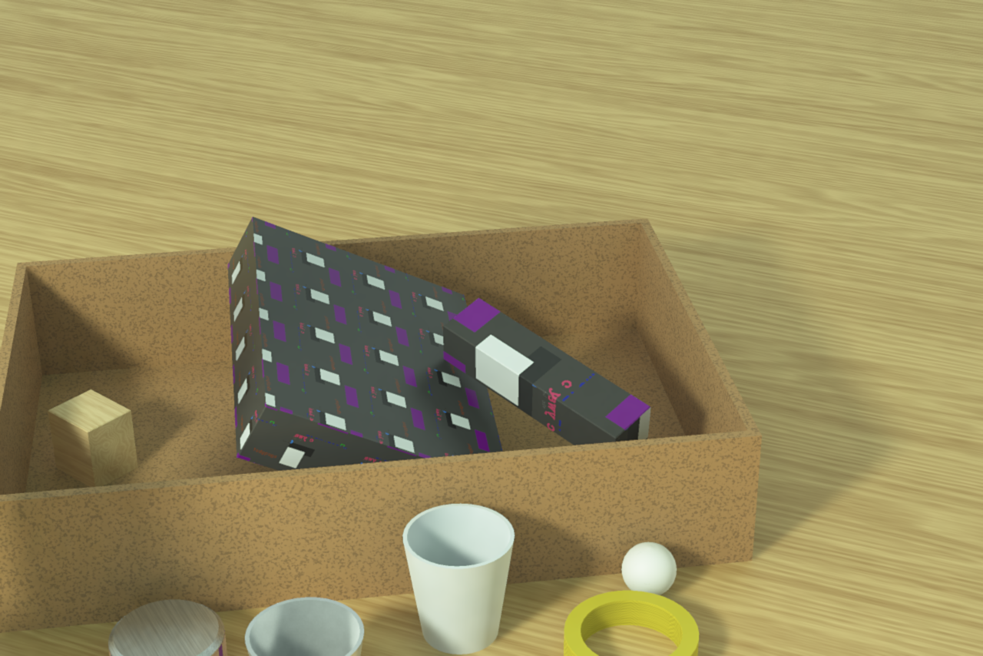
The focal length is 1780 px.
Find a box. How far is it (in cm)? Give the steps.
Position in the image: (541, 379)
Endpoints: (448, 322), (634, 439)
Span in pixels = sqrt((634 - 448)^2 + (439 - 322)^2) = 220 px
True span: about 19.1 cm
Depth = focal length * true span / span in pixels = 1780 * 19.1 / 220 = 154.5 cm
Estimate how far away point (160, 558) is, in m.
1.357
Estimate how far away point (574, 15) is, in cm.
262.3
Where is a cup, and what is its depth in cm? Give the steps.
Position in the image: (459, 592)
Endpoints: (409, 570), (505, 586)
Span in pixels = sqrt((505 - 409)^2 + (586 - 570)^2) = 97 px
True span: about 7.3 cm
Depth = focal length * true span / span in pixels = 1780 * 7.3 / 97 = 134.0 cm
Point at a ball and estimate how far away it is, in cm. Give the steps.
Position in the image: (649, 568)
Endpoints: (623, 563), (676, 572)
Span in pixels = sqrt((676 - 623)^2 + (572 - 563)^2) = 54 px
True span: about 4.2 cm
Depth = focal length * true span / span in pixels = 1780 * 4.2 / 54 = 138.4 cm
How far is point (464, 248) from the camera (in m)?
1.708
